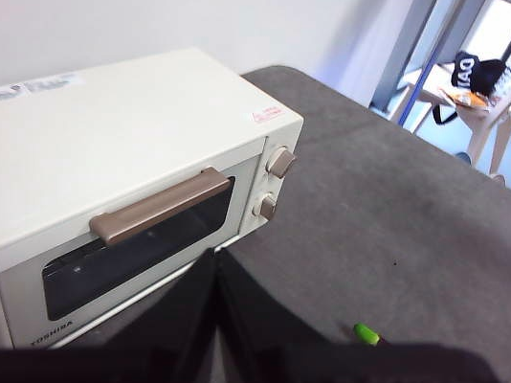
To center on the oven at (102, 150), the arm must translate left.
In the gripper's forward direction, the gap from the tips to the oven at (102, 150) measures 280 mm.
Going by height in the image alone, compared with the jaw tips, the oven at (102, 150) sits higher.
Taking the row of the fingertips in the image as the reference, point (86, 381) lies below it.
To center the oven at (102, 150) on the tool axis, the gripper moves 106 mm left and 49 mm down.
